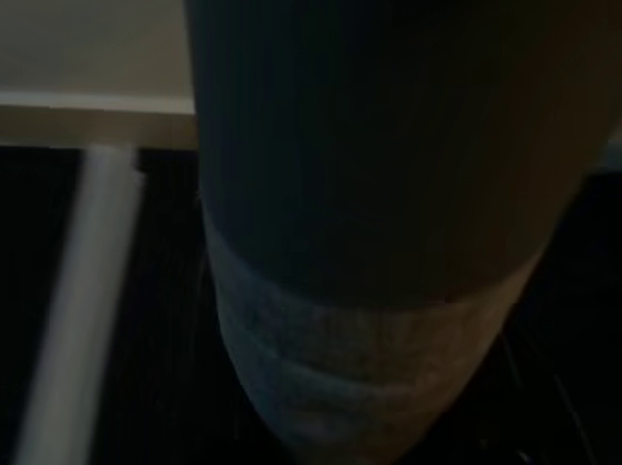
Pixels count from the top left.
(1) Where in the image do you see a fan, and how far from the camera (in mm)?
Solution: I don't see the fan anywhere in the frame.
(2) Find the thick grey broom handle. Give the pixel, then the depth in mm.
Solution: 367,135, 47 mm
